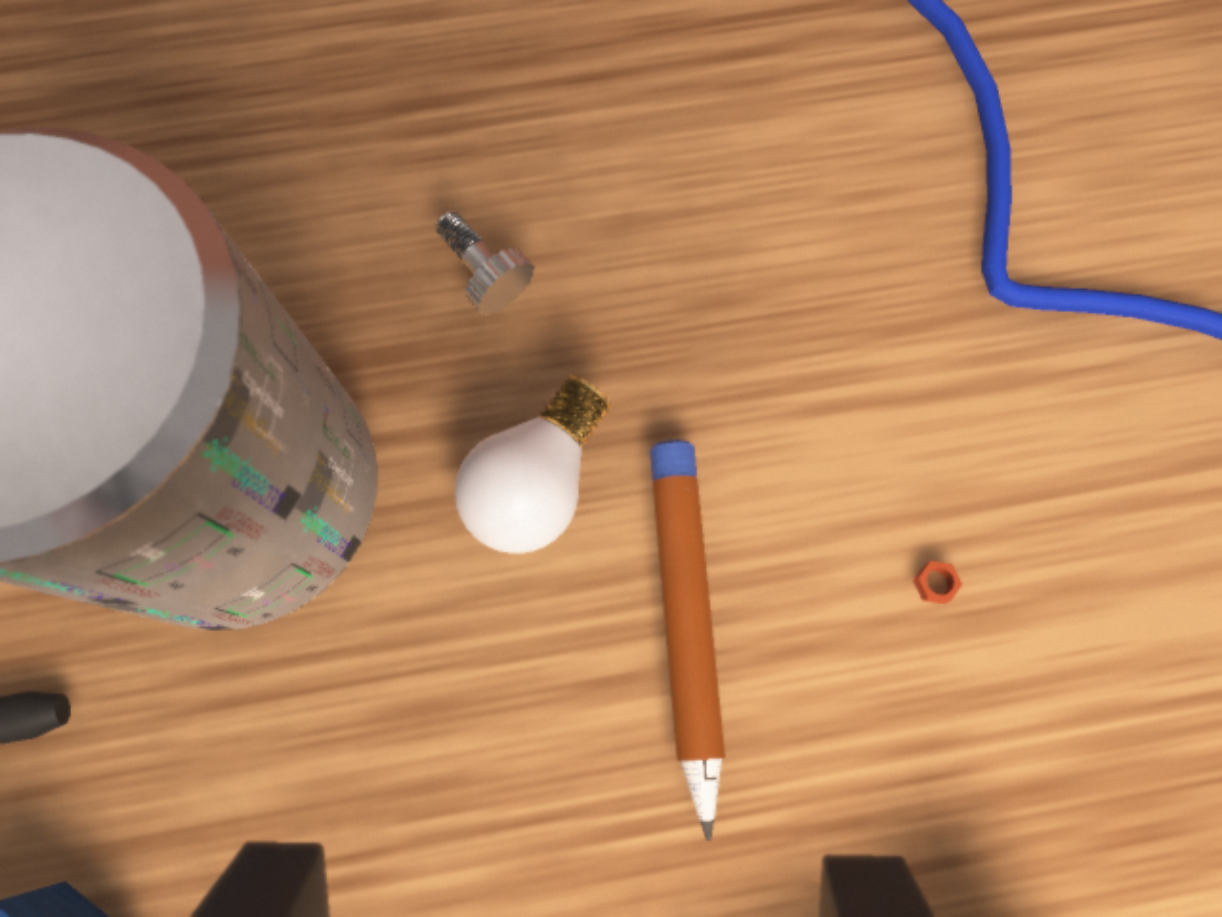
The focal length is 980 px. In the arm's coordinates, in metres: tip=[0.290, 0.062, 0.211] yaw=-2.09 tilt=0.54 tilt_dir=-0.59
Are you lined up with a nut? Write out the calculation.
Nut: pixel (946, 574)
Where the gripper would land: (585, 814)
Gap right in the image ≈ 0.090 m
Gap up in the image ≈ 0.060 m
Image right, in the arm's axes = (cos(yaw), sin(yaw)) = (cos(-2.09), sin(-2.09)) = (-0.496, -0.868)
Image up, in the arm's axes = (-sin(yaw), cos(yaw)) = (0.868, -0.496)
Move = gap right * image right + gap up * image up = 0.090 * (-0.496, -0.868) + 0.060 * (0.868, -0.496) = (0.007, -0.108) m
Goal = tip + move = (0.290, 0.062) + (0.007, -0.108) = (0.297, -0.046) m
Length of the move = sqrt(0.007^2 + (-0.108)^2) = 0.108 m
Lined up (within 0.02 m)? 0.108 >= 0.02, so no
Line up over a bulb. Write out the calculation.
Bulb: pixel (529, 472)
Where the gripper would land: (585, 814)
Gap right in the image ≈ -0.015 m
Gap up in the image ≈ 0.077 m
Image right, in the arm's axes = (cos(yaw), sin(yaw)) = (cos(-2.09), sin(-2.09)) = (-0.496, -0.868)
Image up, in the arm's axes = (-sin(yaw), cos(yaw)) = (0.868, -0.496)
Move = gap right * image right + gap up * image up = -0.015 * (-0.496, -0.868) + 0.077 * (0.868, -0.496) = (0.074, -0.025) m
Goal = tip + move = (0.290, 0.062) + (0.074, -0.025) = (0.364, 0.037) m
Length of the move = sqrt(0.074^2 + (-0.025)^2) = 0.078 m
Already lined up (within 0.02 m)? 0.078 >= 0.02, so no
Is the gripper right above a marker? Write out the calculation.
Marker: pixel (688, 623)
Where the gripper would land: (585, 814)
Gap right in the image ≈ 0.024 m
Gap up in the image ≈ 0.045 m
Image right, in the arm's axes = (cos(yaw), sin(yaw)) = (cos(-2.09), sin(-2.09)) = (-0.496, -0.868)
Image up, in the arm's axes = (-sin(yaw), cos(yaw)) = (0.868, -0.496)
Move = gap right * image right + gap up * image up = 0.024 * (-0.496, -0.868) + 0.045 * (0.868, -0.496) = (0.027, -0.043) m
Goal = tip + move = (0.290, 0.062) + (0.027, -0.043) = (0.317, 0.019) m
Length of the move = sqrt(0.027^2 + (-0.043)^2) = 0.051 m
Lined up (within 0.02 m)? 0.051 >= 0.02, so no
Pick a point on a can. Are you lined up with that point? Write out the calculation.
Can: pixel (159, 402)
Where the gripper would land: (585, 814)
Gap right in the image ≈ -0.065 m
Gap up in the image ≈ 0.065 m
Image right, in the arm's axes = (cos(yaw), sin(yaw)) = (cos(-2.09), sin(-2.09)) = (-0.496, -0.868)
Image up, in the arm's axes = (-sin(yaw), cos(yaw)) = (0.868, -0.496)
Move = gap right * image right + gap up * image up = -0.065 * (-0.496, -0.868) + 0.065 * (0.868, -0.496) = (0.089, 0.024) m
Goal = tip + move = (0.290, 0.062) + (0.089, 0.024) = (0.379, 0.086) m
Length of the move = sqrt(0.089^2 + 0.024^2) = 0.092 m
Lined up (within 0.02 m)? 0.092 >= 0.02, so no
